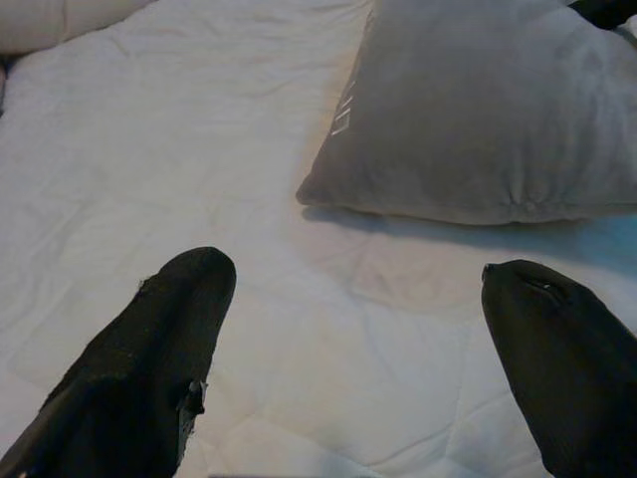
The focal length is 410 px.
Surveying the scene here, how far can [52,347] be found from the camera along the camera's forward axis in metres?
0.340

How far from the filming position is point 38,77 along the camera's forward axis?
761mm

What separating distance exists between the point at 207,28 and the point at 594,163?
680 mm

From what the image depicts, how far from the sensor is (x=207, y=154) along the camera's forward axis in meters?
0.468

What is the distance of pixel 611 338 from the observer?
6.6 cm

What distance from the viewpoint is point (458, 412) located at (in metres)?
0.257

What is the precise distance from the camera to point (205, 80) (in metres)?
0.590

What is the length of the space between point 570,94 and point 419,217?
13.2cm

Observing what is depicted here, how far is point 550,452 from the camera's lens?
0.074 meters

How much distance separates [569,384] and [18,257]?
1.676ft

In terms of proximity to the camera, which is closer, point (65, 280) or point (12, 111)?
point (65, 280)

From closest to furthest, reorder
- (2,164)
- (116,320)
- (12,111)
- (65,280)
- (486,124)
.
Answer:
1. (116,320)
2. (486,124)
3. (65,280)
4. (2,164)
5. (12,111)

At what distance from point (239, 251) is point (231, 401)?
0.131m

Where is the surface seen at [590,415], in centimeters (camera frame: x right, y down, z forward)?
(4.3, 2.8, 6.4)

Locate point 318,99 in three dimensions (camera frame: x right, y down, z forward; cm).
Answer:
(-0.3, -17.2, 49.1)

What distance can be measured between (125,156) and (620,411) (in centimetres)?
54.8

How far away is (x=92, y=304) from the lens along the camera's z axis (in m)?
0.360

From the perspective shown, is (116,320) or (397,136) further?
(397,136)

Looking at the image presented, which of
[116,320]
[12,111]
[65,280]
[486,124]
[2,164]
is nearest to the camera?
[116,320]

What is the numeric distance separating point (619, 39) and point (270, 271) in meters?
0.281

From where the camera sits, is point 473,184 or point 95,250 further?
point 95,250

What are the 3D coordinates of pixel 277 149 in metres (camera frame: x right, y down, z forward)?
(-0.049, -0.099, 0.444)

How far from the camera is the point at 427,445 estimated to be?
0.251m
